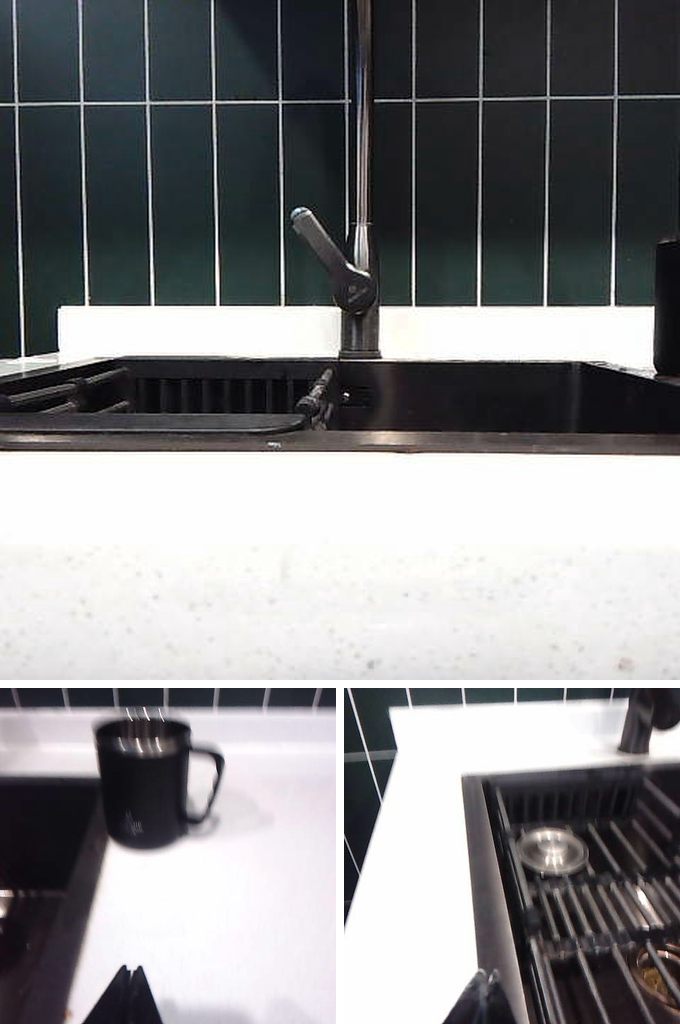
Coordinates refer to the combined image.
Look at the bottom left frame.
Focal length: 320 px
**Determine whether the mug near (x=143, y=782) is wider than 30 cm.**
No.

